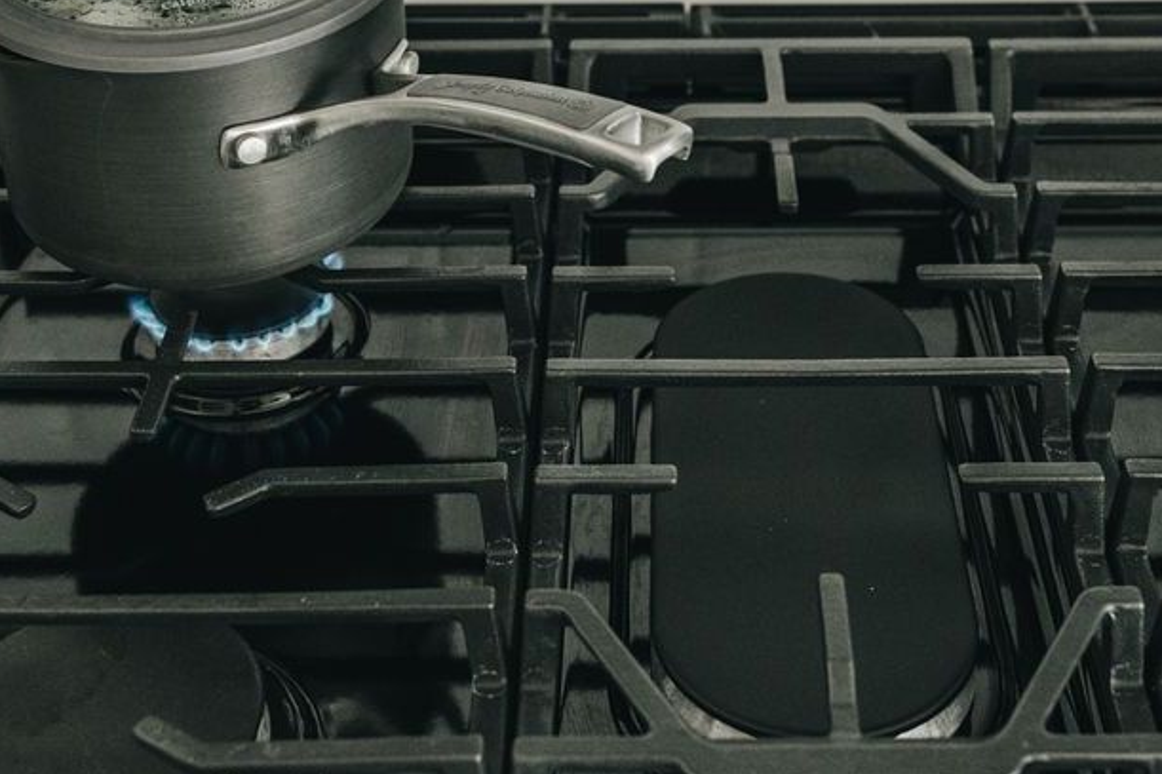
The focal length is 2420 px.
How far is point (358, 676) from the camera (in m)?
0.712
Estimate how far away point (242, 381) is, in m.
0.785
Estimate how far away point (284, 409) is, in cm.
79.6
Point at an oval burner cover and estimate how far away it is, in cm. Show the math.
Location: (805, 516)
Edge pixels: (767, 274), (824, 733)
Apparent span = sqrt((824 - 767)**2 + (733 - 274)**2) = 463 px
Physical span ~ 13.9 cm
Depth = focal length * physical span / apparent span = 2420 * 13.9 / 463 = 72.7 cm
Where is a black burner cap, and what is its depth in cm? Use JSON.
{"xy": [88, 725], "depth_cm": 65.6}
